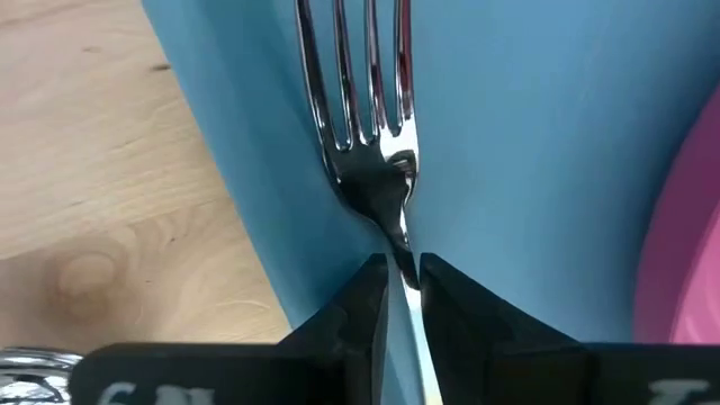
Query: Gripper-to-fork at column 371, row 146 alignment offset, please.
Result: 0.3 inches left, 1.5 inches up
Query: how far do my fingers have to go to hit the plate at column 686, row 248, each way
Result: 3.3 inches right, 0.3 inches up, 0.1 inches back
